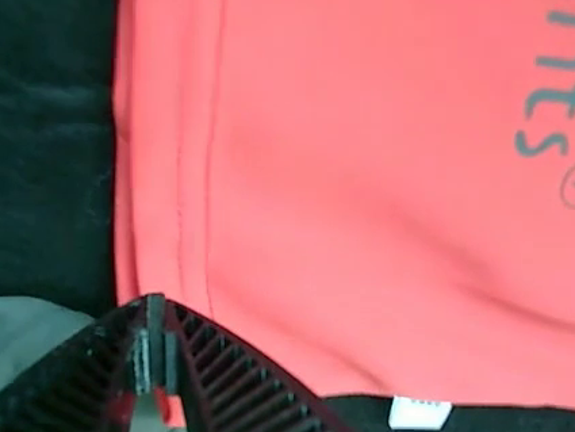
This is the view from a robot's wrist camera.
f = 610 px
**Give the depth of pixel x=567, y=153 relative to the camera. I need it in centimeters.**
18.4 cm.

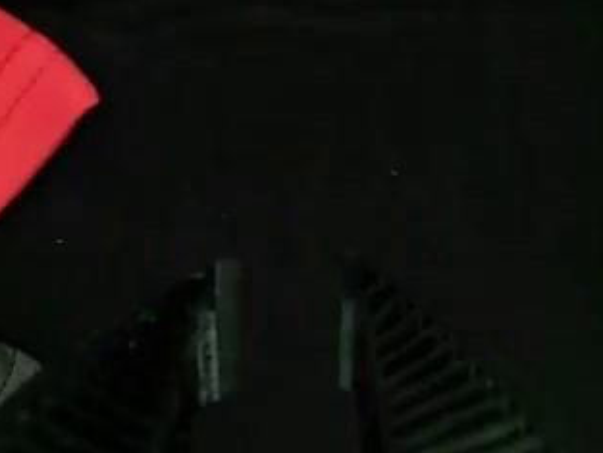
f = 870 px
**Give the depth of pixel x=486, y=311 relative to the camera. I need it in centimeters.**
21.9 cm.

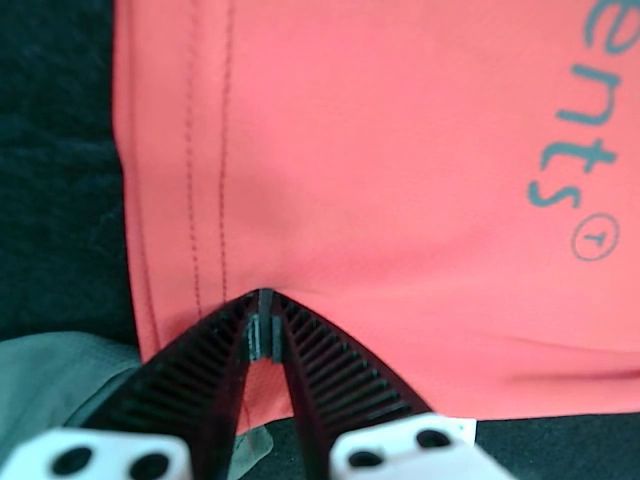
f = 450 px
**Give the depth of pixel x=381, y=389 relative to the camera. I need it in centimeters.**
8.7 cm.

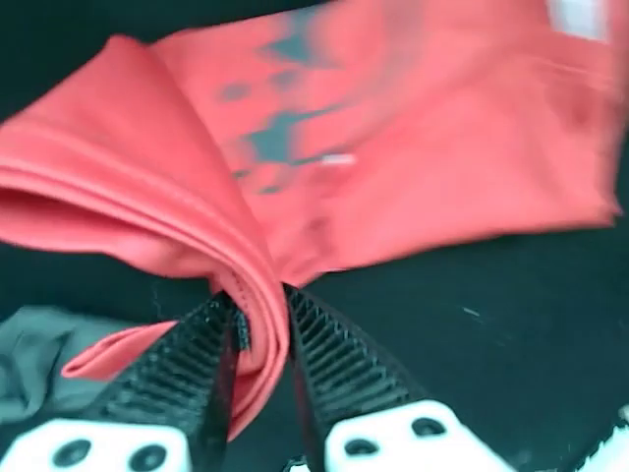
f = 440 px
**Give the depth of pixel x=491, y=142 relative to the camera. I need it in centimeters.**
21.9 cm.

